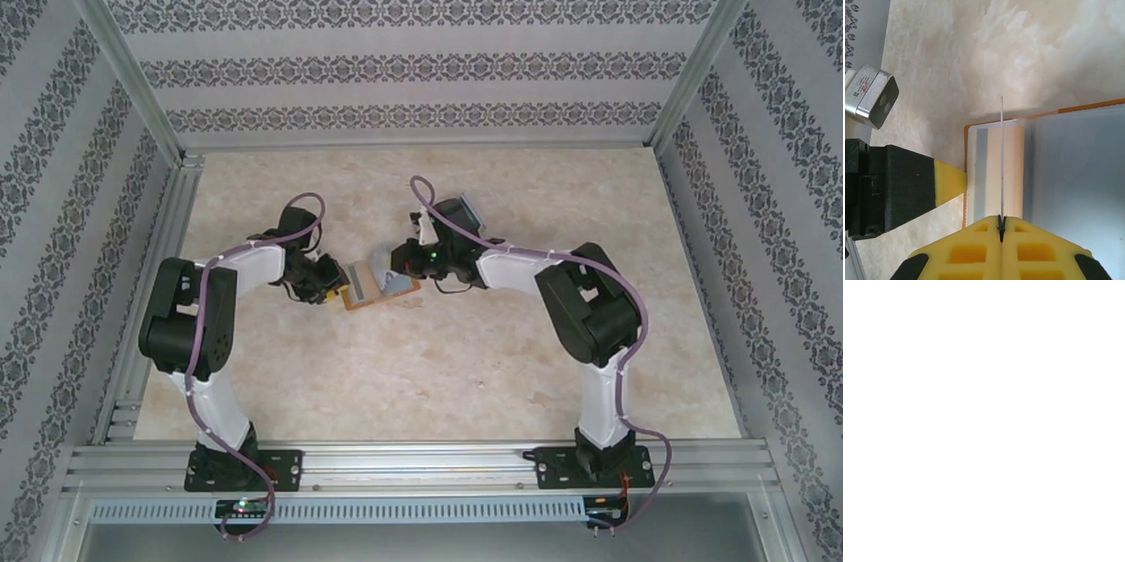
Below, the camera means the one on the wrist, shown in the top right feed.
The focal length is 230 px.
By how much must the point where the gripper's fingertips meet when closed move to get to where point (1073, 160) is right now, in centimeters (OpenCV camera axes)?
(4.1, -2.5, 2.9)

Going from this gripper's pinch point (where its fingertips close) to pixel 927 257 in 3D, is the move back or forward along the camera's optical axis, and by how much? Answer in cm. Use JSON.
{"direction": "back", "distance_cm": 3.0}

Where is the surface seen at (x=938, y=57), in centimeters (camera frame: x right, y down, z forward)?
(-5.5, -9.8, 27.9)

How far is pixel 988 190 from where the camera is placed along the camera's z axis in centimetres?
16.9

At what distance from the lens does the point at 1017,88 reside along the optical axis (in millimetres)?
174

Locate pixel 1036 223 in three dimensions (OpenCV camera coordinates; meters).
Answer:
(0.032, 0.051, 0.137)

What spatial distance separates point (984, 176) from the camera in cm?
17.4

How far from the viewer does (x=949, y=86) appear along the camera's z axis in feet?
0.836

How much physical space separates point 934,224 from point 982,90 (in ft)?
0.520

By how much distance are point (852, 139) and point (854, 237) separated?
2.55 inches

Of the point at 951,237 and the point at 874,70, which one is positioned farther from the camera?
the point at 874,70

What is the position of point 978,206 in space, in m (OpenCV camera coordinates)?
(-0.005, 0.051, 0.177)

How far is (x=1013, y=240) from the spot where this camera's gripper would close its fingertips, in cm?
2.4

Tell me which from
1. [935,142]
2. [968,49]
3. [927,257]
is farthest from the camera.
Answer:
[935,142]

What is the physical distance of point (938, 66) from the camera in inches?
10.98

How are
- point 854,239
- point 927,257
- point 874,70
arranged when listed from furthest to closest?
point 874,70 > point 854,239 > point 927,257

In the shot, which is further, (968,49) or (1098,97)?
(968,49)

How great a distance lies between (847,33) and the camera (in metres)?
0.514

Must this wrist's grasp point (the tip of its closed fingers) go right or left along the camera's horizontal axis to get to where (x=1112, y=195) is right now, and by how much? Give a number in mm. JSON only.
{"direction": "right", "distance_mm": 54}

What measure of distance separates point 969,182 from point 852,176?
0.082m

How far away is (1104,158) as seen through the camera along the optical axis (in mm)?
109

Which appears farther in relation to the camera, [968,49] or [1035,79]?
[968,49]

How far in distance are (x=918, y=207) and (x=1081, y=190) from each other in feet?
0.360

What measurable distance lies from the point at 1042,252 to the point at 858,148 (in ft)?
0.465

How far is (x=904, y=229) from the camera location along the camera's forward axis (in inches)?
12.77

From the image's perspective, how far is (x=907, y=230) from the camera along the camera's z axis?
1.041 ft

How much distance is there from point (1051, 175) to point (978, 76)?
12.4 centimetres
